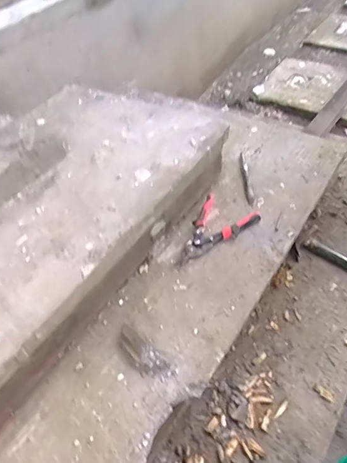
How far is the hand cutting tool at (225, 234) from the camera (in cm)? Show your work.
Edge pixels: (210, 194), (179, 266)
Actual size across the view ≈ 19.0 cm
Size in the image = √((210 − 179)² + (266 − 194)²) = 78 px
Focal length ≈ 410 px
Distance = focal length × actual size ÷ size in the image = 410 × 19.0 ÷ 78 = 99.9 cm
